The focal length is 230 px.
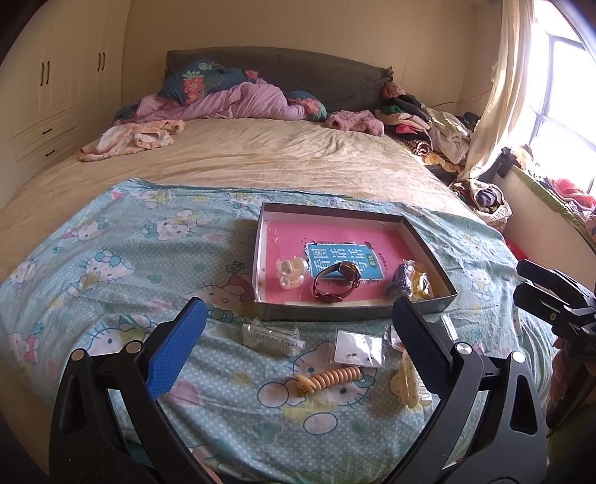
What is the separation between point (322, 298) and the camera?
29.4 cm

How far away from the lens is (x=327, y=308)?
9.78 inches

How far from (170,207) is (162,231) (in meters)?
0.086

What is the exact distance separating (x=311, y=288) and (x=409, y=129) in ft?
5.526

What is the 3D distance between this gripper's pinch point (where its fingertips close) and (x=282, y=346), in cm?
13.4

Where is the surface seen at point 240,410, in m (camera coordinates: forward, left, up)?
(0.175, 0.057, -0.173)

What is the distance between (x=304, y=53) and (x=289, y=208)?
1998 mm

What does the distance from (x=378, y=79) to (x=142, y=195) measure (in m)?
2.136

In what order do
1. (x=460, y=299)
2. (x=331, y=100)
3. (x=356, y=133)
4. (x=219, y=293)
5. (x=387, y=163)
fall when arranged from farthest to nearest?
(x=331, y=100) > (x=356, y=133) > (x=387, y=163) > (x=460, y=299) > (x=219, y=293)

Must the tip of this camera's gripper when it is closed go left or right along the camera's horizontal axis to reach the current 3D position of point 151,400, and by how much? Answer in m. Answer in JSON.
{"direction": "left", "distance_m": 0.040}

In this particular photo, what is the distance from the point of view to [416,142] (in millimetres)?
1457

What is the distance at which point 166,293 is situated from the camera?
0.842 feet

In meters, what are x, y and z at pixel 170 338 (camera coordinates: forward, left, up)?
(0.070, 0.047, -0.038)

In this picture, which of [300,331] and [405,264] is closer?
[300,331]

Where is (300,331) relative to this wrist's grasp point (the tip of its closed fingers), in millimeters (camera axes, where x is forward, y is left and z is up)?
(129, -4, -78)

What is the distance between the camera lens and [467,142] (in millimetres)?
1385

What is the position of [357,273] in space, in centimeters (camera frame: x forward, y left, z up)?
(31.4, -8.5, -5.0)

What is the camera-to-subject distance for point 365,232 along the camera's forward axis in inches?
17.59

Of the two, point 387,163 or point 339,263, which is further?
point 387,163

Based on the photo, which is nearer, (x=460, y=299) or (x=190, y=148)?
(x=460, y=299)

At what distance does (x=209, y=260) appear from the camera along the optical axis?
0.330 metres

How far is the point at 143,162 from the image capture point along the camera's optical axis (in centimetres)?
62.3

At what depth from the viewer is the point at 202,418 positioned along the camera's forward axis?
0.159m

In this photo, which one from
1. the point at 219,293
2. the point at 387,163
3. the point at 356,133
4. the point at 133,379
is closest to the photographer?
the point at 133,379

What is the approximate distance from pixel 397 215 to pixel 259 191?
1.026 ft

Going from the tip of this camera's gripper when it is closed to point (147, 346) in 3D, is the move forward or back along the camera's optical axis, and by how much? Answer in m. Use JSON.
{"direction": "back", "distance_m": 0.067}

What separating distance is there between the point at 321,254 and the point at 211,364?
0.782ft
